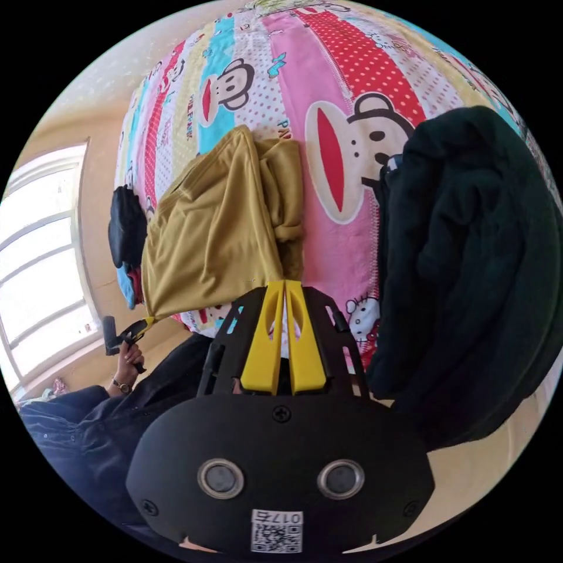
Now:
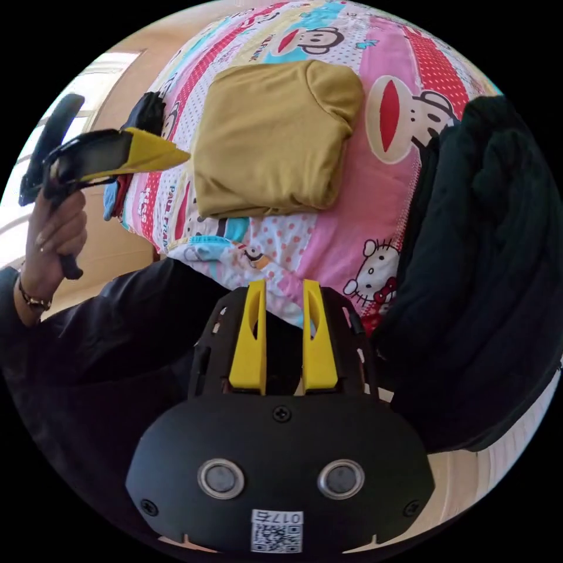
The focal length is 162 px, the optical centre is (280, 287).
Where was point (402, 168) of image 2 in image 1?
[360, 220]
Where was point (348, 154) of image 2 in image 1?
[309, 229]
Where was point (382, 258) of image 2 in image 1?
[363, 309]
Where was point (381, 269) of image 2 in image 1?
[365, 317]
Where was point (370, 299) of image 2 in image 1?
[364, 340]
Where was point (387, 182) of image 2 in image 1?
[350, 243]
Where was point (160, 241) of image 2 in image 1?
[190, 324]
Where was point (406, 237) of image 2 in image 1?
[379, 286]
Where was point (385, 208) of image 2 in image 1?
[355, 269]
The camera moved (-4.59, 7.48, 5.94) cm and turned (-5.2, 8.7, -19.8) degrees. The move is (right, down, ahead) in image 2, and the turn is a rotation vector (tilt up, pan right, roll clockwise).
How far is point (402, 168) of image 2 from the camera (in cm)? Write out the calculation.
In image 1: (360, 220)
Lens distortion: too large to triangulate
Depth by eye ≈ 12.6 cm
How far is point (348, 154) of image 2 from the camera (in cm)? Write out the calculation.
In image 1: (309, 229)
Lens distortion: too large to triangulate
Depth by eye ≈ 14.6 cm
